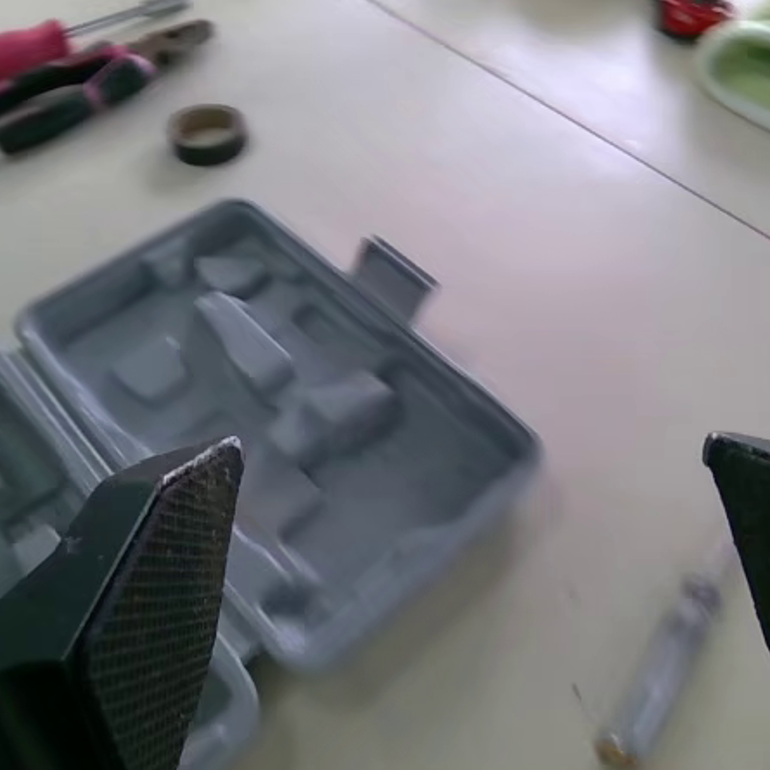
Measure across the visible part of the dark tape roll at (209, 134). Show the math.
Real span ≈ 4.2 cm
Edge pixels: (168, 134), (246, 134)
Apparent span = 246 - 168 = 78 px
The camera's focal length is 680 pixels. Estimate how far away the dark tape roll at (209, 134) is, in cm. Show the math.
Depth = focal length * real span / apparent span = 680 * 4.2 / 78 = 36.6 cm
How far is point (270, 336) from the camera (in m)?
0.285
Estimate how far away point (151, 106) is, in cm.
39.3
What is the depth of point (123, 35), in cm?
43.1
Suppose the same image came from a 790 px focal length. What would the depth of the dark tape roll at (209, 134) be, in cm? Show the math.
Depth = focal length * real span / apparent span = 790 * 4.2 / 78 = 42.5 cm
